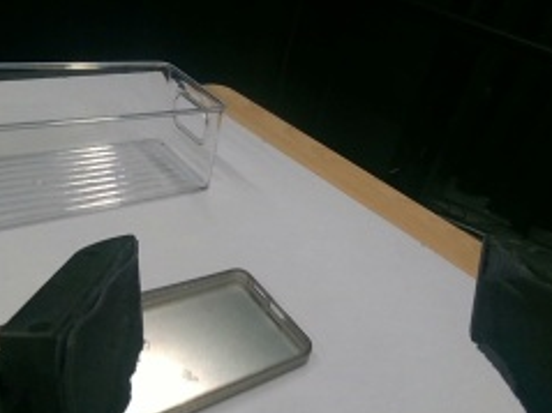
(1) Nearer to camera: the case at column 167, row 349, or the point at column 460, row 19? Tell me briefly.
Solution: The case at column 167, row 349 is the nearer one.
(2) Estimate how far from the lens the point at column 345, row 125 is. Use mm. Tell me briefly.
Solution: Roughly 1637 millimeters from the viewpoint.
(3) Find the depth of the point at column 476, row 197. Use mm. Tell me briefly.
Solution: 2054 millimeters, roughly.
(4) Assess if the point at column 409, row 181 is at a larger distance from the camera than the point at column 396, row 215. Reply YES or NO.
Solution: YES
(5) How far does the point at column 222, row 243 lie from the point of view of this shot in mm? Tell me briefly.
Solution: The point at column 222, row 243 sits about 360 millimeters away.
